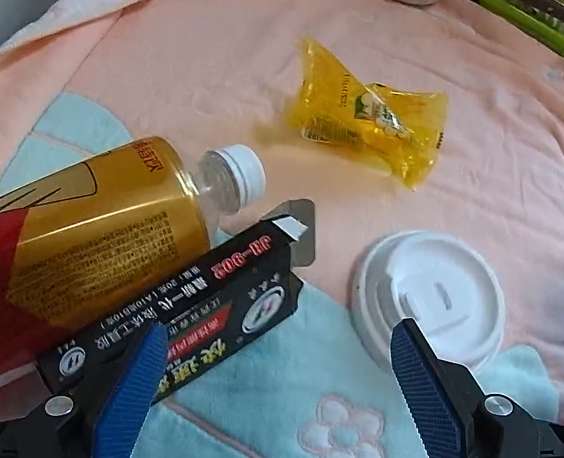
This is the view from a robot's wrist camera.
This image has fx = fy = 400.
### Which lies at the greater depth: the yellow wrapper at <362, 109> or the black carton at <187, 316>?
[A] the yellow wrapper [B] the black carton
A

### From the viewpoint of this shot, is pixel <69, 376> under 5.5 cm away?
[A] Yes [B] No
B

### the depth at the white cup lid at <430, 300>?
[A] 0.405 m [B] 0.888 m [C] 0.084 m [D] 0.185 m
D

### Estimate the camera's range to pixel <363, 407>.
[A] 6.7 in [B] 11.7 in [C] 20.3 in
A

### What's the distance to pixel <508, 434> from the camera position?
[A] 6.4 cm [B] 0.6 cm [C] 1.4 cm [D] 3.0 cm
A

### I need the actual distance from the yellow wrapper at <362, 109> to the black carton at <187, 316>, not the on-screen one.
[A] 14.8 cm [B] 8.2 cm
A

